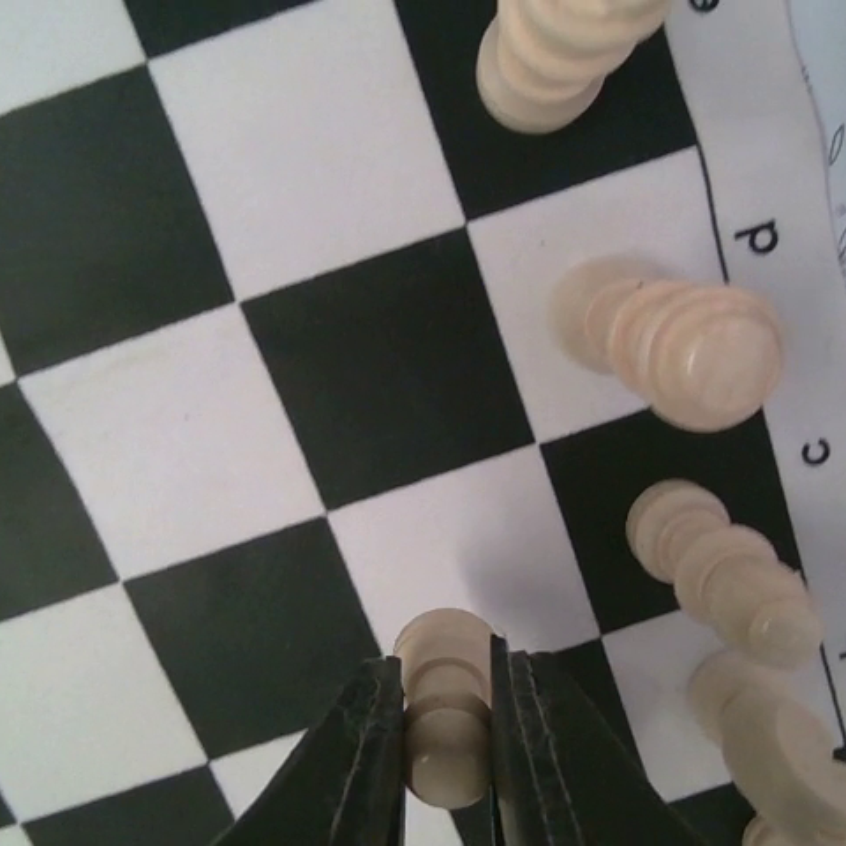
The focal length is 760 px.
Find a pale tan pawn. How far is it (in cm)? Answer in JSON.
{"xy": [709, 556], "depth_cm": 10.4}
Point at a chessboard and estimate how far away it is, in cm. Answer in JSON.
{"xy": [148, 418], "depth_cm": 12.2}
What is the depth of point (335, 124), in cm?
11.3
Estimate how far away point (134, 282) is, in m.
0.117
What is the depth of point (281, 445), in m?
0.124
